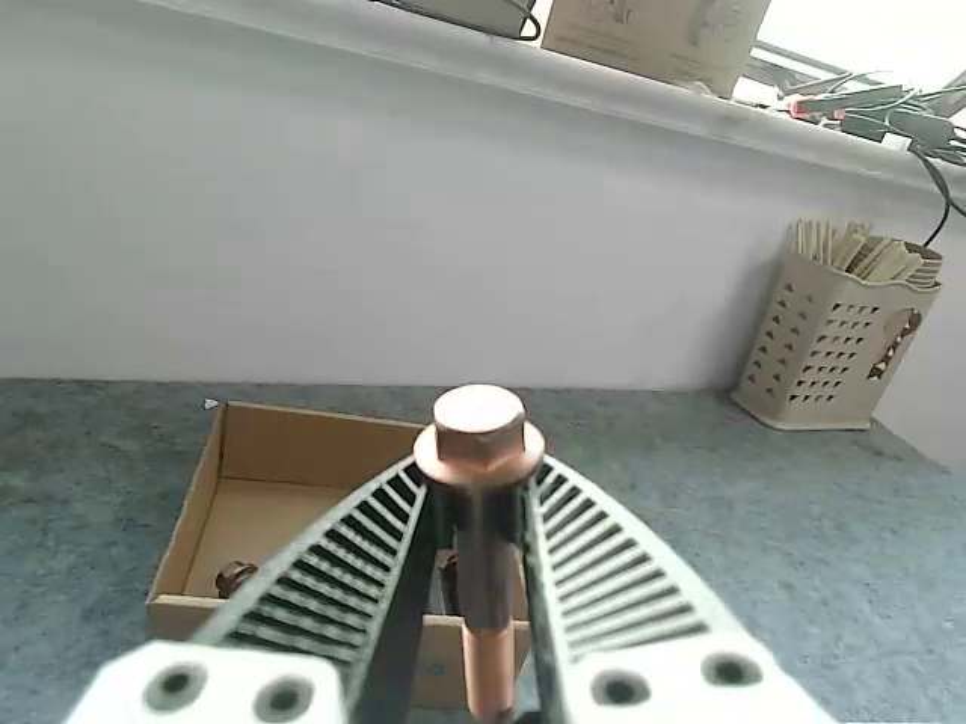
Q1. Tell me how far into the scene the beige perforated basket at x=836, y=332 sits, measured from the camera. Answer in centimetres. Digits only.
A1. 61.4

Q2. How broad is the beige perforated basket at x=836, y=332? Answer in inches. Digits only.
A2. 5.6

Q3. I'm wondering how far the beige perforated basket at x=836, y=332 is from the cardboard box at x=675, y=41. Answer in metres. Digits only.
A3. 0.296

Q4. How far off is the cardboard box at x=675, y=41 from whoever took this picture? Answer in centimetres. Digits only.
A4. 49.8

